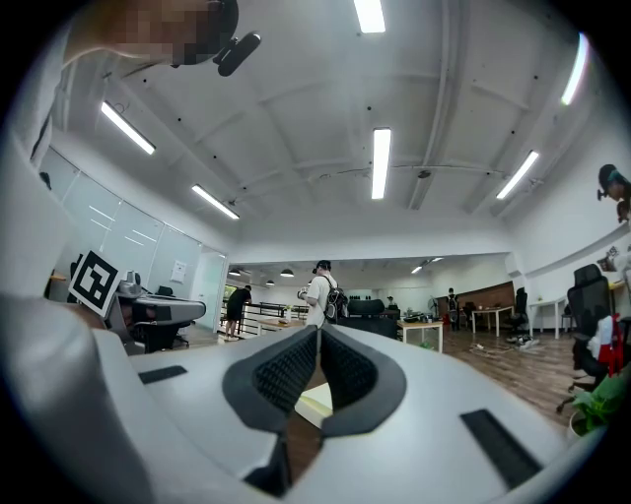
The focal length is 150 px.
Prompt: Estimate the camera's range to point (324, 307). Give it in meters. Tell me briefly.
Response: It's about 1.70 m away.

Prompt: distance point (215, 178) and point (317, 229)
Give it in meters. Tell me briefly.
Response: Looks like 2.82 m.

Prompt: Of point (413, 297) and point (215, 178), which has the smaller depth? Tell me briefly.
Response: That's point (215, 178).

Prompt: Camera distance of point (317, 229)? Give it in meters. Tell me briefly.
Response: That's 3.77 m.

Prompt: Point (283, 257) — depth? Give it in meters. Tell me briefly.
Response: Point (283, 257) sits about 3.77 m away.

